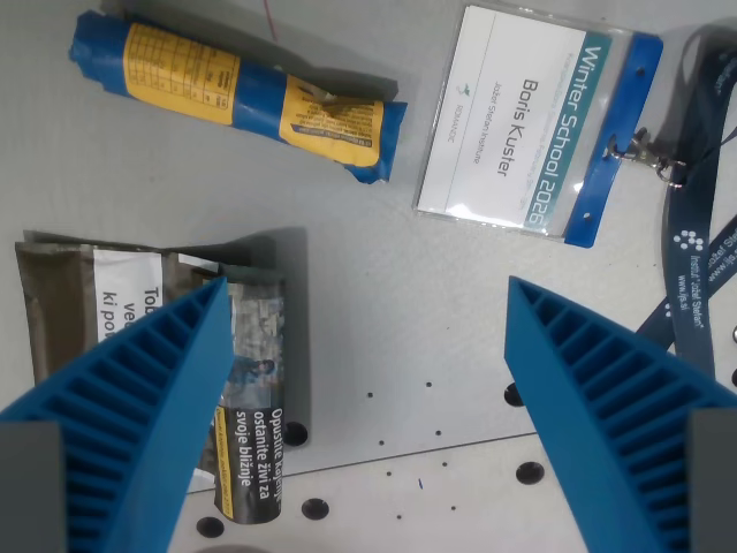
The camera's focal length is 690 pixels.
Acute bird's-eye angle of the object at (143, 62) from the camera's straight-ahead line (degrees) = 72
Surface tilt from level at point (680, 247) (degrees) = 22
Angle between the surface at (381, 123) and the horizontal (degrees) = 32
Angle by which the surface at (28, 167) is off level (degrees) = 0
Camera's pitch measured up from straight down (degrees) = 24
